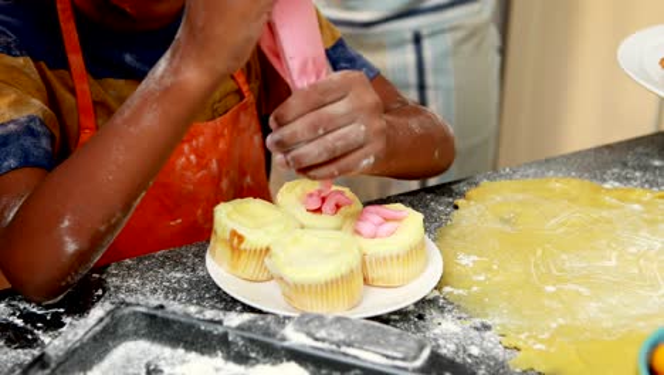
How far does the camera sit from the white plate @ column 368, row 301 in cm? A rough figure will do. ~108 centimetres
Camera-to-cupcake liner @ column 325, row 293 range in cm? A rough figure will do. ~105 centimetres
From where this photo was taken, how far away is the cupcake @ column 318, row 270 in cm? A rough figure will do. ~105 centimetres
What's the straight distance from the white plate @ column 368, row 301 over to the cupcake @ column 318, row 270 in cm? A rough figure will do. ~6 centimetres
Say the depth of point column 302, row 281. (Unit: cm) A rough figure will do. ~104 centimetres
